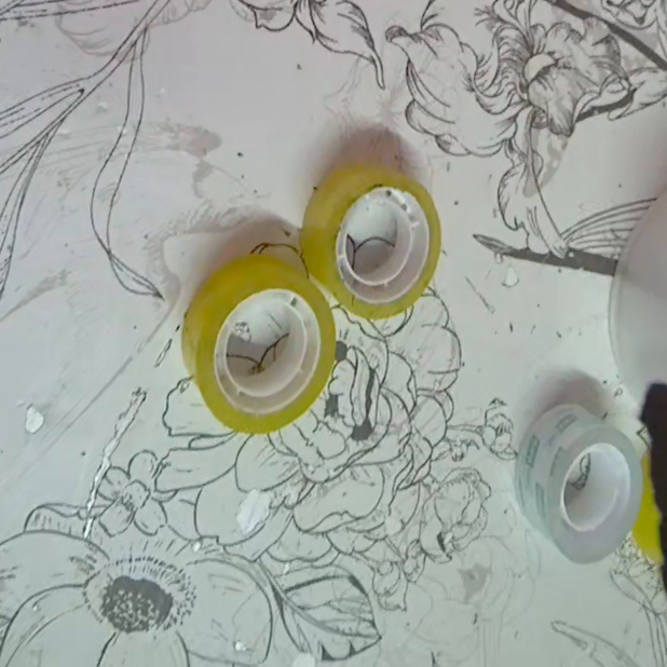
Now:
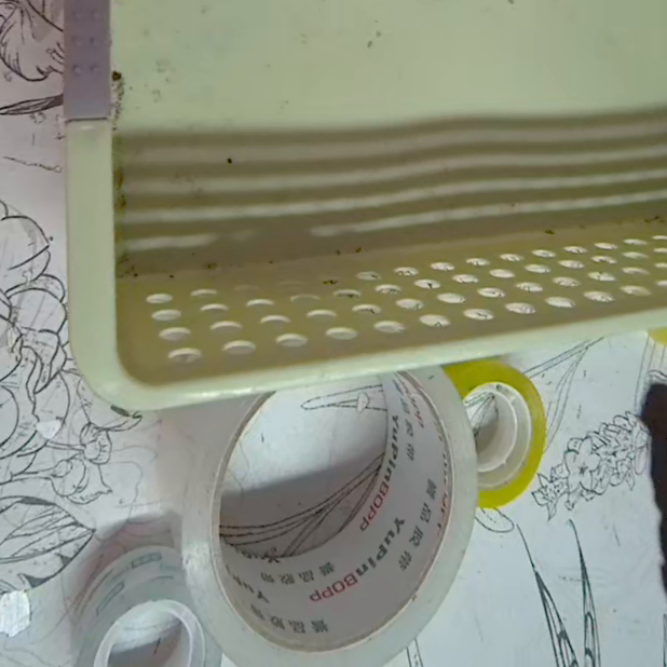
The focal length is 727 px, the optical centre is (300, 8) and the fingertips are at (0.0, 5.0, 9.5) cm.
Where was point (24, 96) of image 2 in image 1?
[497, 236]
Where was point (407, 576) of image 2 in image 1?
out of view
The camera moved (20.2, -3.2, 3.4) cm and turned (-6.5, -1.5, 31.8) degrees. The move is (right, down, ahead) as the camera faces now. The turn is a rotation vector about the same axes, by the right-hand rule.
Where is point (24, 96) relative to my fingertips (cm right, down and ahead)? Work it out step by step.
In image 1: (497, 236)
Lens distortion: small
With the camera's turn undone = (497, 236) rotated by (6.5, 1.5, -31.8) degrees = (581, 14)
Shift in x = 581 - 24 = 557 px
Pixels from centre = 581 - 300 = 281 px
Depth = (focal length · move right - pixels from centre · move ahead) / shift = (727 · 20.2 - 281 · 3.4) / 557 = (14685.4 - 955.4) / 557 = 13730 / 557 = 24.6 cm
Right of the camera ≈ -9.3 cm
Down from the camera ≈ 2.8 cm
Offset = (right, down, depth) - fingertips = (-9.3, 2.8, 24.6) - (0.0, 5.0, 9.5) = (-9.3, -2.2, 15.1) cm
Between the fingers? no
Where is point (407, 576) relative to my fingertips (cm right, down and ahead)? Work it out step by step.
In image 1: out of view, so can't triangulate
Depth by eye ≈ 23.8 cm
Right of the camera ≈ 3.6 cm
Down from the camera ≈ 17.5 cm
Offset = (right, down, depth) - fingertips = (3.6, 17.5, 23.8) - (0.0, 5.0, 9.5) = (3.6, 12.5, 14.3) cm
Between the fingers? no
